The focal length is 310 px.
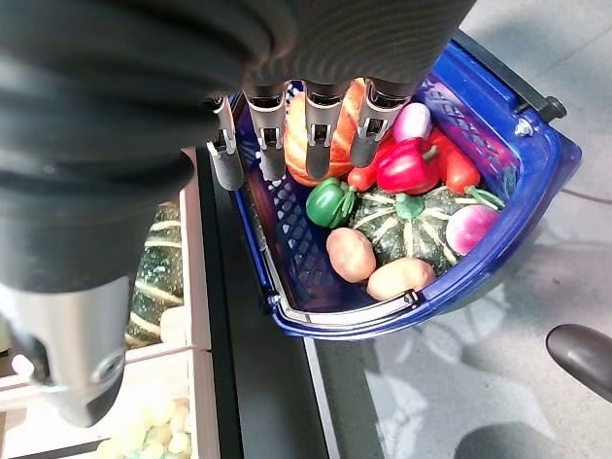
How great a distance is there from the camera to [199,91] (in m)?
0.058

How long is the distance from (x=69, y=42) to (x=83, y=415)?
78 millimetres

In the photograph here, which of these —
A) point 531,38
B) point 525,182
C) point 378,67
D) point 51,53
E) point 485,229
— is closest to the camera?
point 51,53

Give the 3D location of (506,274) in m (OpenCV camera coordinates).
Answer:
(0.361, 0.083, 0.565)

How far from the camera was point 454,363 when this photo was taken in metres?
0.581

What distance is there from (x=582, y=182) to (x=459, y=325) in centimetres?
31.6

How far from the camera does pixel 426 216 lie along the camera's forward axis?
46.9 cm

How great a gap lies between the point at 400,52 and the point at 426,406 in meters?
0.670

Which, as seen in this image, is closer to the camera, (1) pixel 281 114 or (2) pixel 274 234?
(1) pixel 281 114

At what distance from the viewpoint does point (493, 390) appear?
1.760 ft

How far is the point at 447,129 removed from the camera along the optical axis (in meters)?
0.467

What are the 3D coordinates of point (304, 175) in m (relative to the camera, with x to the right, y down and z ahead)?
(-0.003, -0.089, 0.517)

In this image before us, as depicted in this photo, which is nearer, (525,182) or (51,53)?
(51,53)

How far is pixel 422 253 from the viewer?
458 mm

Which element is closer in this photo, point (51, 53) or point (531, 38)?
point (51, 53)

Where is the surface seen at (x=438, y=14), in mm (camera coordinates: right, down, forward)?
(30, -49, 74)

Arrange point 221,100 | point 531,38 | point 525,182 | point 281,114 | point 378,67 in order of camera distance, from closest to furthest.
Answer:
point 378,67, point 221,100, point 281,114, point 525,182, point 531,38

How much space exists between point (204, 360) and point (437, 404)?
49.5 cm

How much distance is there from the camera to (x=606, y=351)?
0.430 meters

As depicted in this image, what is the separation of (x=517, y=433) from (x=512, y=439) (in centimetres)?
1.3

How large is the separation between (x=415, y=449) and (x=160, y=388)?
499 millimetres

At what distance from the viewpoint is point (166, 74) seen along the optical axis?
50 millimetres

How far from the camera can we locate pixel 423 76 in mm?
98
